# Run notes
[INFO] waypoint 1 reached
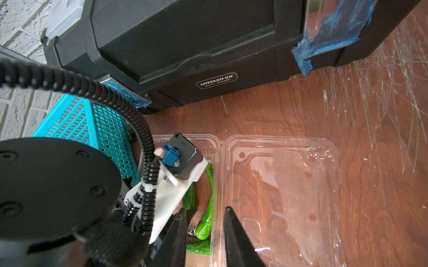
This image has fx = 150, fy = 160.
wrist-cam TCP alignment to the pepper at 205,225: 0.7 cm left, 12.3 cm down.
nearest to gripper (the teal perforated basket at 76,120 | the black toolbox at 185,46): The black toolbox.
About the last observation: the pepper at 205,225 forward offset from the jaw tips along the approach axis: 7.7 cm.
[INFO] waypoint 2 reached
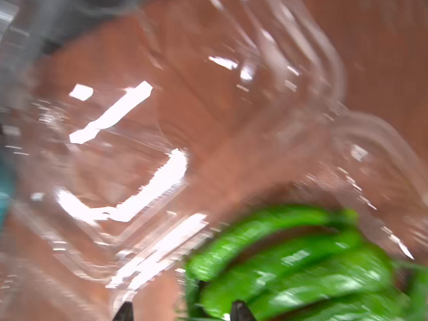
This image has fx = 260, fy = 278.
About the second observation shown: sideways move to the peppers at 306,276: 6.8 cm right.
